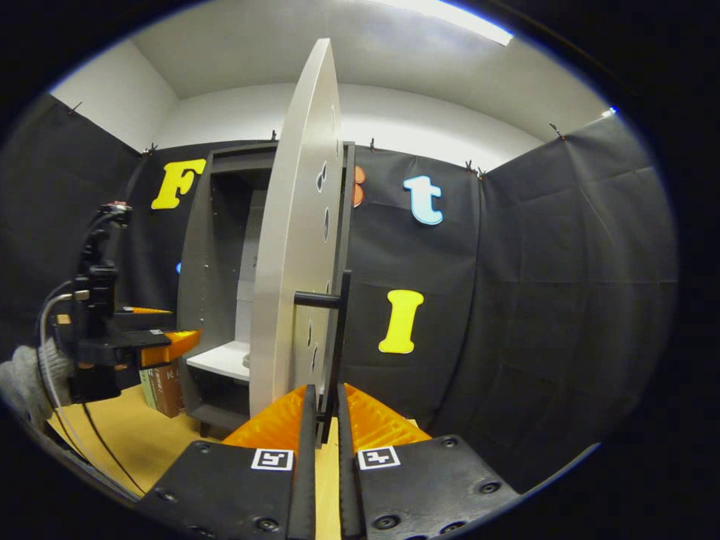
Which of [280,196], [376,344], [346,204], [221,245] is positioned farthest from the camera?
[376,344]

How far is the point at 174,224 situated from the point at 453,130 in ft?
5.289

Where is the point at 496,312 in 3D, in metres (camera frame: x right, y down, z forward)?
(0.566, 0.187, 0.863)

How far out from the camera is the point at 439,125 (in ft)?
3.727

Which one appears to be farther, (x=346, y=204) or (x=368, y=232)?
(x=368, y=232)

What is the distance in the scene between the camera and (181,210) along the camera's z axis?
0.861m

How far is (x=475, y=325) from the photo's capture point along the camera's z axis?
960mm

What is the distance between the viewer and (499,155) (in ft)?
3.788

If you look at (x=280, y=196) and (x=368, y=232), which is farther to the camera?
(x=368, y=232)

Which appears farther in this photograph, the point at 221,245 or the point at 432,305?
the point at 432,305

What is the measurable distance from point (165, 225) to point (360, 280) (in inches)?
37.46

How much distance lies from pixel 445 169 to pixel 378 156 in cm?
34.5

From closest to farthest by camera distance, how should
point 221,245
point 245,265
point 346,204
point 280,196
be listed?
point 280,196
point 346,204
point 221,245
point 245,265

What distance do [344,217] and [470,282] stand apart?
801 millimetres

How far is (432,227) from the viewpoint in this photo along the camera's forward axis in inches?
39.90

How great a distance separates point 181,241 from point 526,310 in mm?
1436

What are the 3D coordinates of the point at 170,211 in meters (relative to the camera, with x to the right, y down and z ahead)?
(-0.877, -0.332, 0.851)

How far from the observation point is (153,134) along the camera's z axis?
2.898 feet

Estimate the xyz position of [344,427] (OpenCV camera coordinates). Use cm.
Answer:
(-0.3, 7.3, 7.9)

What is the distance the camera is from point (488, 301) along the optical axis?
3.023 ft

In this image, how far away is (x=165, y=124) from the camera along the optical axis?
917 millimetres

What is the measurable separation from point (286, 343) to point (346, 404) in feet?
0.163

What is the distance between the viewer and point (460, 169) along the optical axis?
1.089 metres
